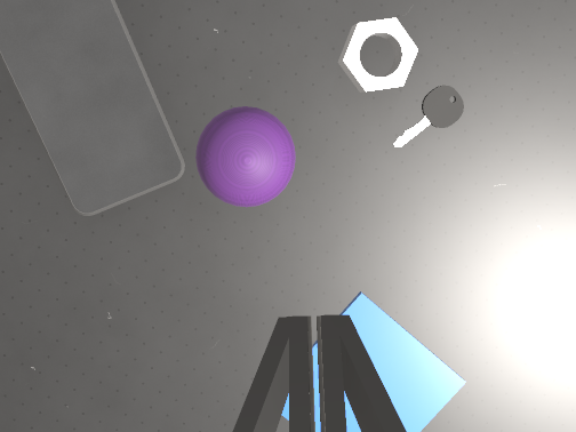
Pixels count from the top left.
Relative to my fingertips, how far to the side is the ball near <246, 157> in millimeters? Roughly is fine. left: 27 mm
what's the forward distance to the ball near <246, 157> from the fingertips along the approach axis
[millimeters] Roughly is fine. 261 mm
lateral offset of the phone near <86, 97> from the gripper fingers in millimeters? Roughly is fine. left: 121 mm
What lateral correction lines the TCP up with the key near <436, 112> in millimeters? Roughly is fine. right: 86 mm
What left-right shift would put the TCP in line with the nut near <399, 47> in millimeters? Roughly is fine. right: 60 mm
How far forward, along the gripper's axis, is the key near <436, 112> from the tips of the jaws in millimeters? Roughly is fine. 327 mm
